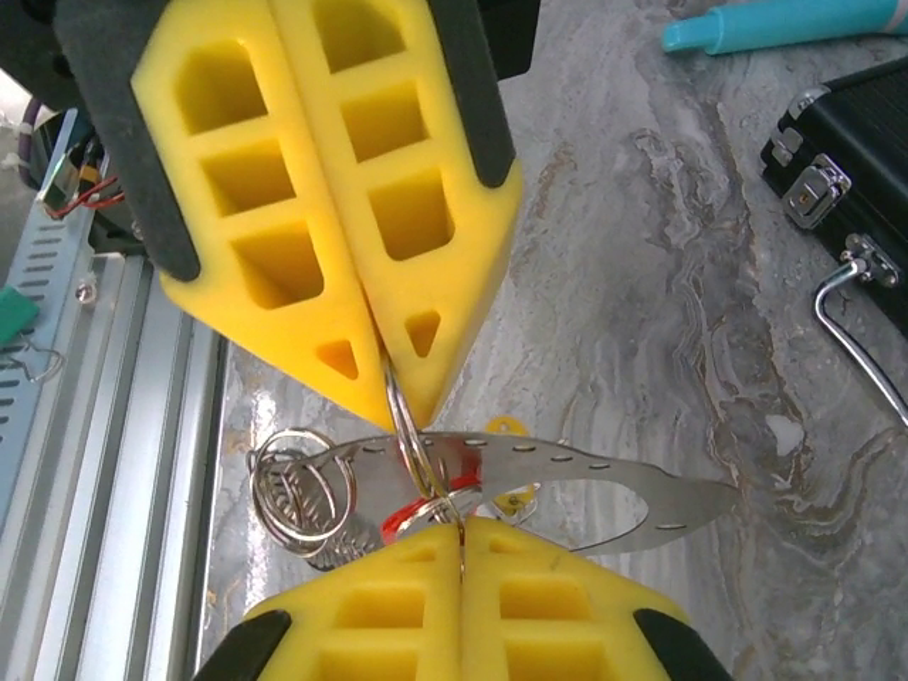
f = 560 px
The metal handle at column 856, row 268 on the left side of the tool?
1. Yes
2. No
2. No
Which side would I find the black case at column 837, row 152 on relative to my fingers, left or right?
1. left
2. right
2. right
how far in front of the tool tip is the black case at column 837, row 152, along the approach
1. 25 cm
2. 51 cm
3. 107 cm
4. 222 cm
1. 25 cm
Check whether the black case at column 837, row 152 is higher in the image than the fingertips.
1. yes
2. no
1. yes
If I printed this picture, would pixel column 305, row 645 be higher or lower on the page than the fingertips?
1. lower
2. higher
1. lower
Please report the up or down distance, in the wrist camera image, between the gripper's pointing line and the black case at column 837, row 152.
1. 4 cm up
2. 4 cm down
1. 4 cm up
